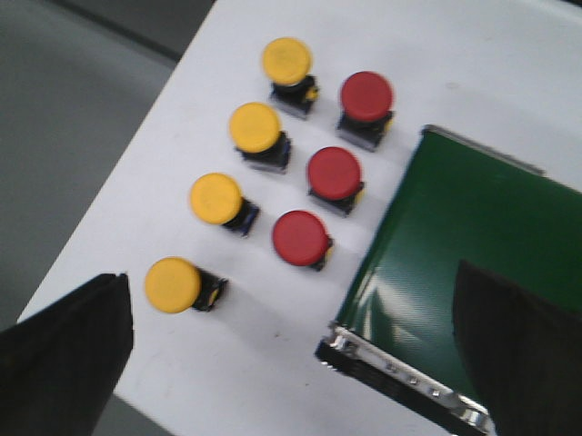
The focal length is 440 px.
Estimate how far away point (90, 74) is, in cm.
130.3
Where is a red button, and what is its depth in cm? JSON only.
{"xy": [366, 95], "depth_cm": 31.3}
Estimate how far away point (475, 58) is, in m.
0.389
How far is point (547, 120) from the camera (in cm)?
37.0
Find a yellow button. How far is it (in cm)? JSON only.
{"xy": [173, 281], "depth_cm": 29.8}
